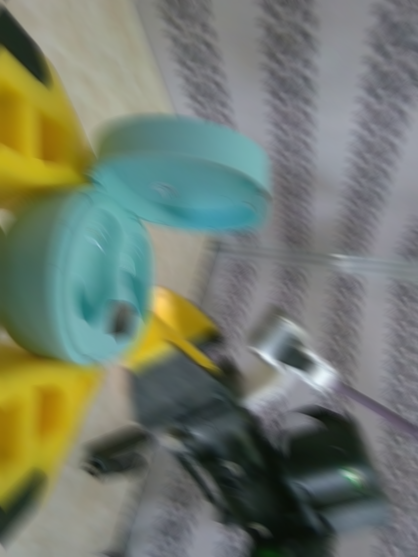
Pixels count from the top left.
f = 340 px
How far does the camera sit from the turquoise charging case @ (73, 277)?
6.3 cm
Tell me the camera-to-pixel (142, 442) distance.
57.9 cm
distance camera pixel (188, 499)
69.9 cm
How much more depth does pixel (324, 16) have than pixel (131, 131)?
34.9 cm
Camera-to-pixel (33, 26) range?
32.1 cm
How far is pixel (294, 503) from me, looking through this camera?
26.1 cm
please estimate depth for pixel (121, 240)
8.4 cm
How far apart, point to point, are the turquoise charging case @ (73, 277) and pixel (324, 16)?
49.6 cm
